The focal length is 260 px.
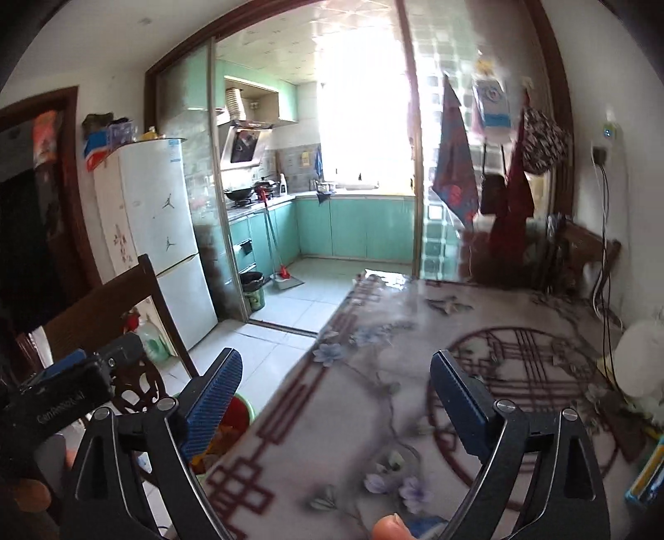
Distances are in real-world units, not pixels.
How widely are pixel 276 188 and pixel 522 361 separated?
2.839 meters

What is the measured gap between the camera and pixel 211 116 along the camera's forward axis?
4.161ft

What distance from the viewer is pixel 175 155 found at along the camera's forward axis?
128.2 centimetres

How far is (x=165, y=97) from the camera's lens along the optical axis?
4.387 feet

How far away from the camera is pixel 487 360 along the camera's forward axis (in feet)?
1.329

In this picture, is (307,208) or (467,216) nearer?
(467,216)

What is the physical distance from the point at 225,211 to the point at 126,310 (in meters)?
1.279

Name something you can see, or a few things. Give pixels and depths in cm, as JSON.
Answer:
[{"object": "white fridge", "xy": [162, 237], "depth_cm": 131.8}, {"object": "patterned tablecloth", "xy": [479, 369], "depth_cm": 39.0}]

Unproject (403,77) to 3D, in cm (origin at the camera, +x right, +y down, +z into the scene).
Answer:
(83.2, -238.5, 222.7)

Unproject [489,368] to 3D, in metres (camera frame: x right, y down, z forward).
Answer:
(0.288, 0.161, 0.386)

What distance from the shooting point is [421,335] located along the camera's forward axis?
1.638 feet

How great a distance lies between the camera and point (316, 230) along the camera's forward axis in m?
2.891

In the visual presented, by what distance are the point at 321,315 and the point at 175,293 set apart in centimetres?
108.0

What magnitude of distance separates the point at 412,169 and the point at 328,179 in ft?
3.492

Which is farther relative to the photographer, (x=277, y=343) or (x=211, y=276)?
(x=211, y=276)

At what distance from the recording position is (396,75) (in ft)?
7.373

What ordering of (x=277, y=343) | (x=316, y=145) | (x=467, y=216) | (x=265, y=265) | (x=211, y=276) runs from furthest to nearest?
(x=316, y=145)
(x=265, y=265)
(x=211, y=276)
(x=277, y=343)
(x=467, y=216)

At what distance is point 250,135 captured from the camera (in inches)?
90.64
